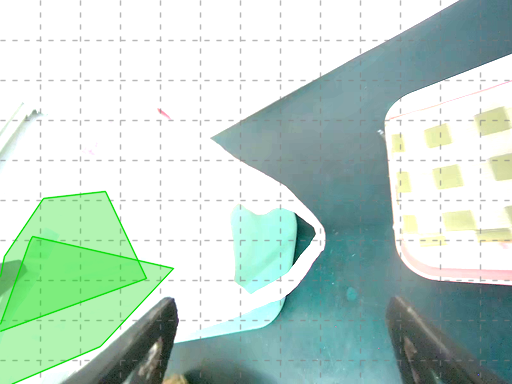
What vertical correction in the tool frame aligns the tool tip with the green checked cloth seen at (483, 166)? up by 0.008 m
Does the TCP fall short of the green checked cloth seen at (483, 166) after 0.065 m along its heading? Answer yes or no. yes
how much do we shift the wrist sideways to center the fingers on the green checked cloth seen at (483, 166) right by 0.206 m
